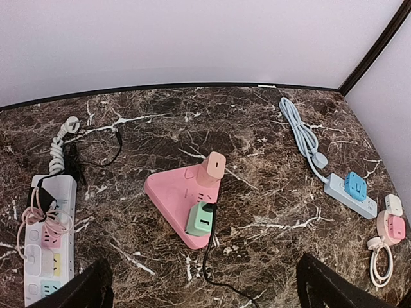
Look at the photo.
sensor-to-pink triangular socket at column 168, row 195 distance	13 in
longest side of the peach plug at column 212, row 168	2 in
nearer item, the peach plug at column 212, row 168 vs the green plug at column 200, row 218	The green plug
